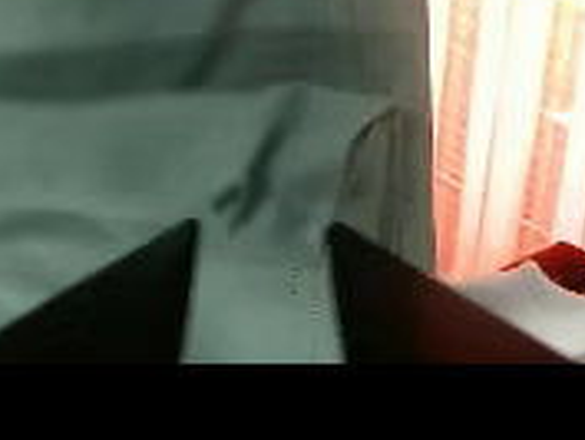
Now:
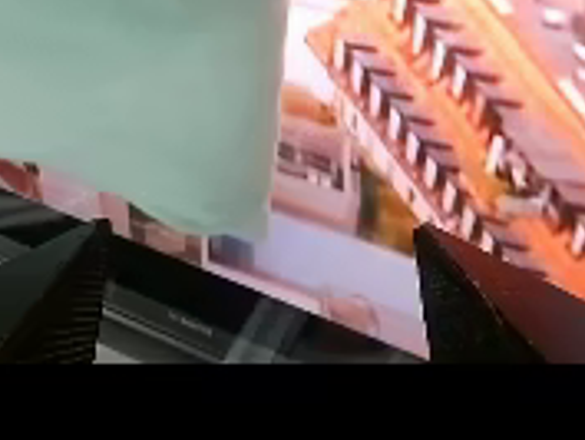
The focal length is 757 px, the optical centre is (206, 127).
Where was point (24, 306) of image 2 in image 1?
on the gripper
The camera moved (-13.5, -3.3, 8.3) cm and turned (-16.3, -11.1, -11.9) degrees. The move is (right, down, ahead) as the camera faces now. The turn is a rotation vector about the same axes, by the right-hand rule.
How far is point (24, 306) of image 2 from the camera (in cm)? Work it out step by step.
Match in image 1: it moves with the camera, so can't triangulate
Estimated depth ≈ 11.9 cm
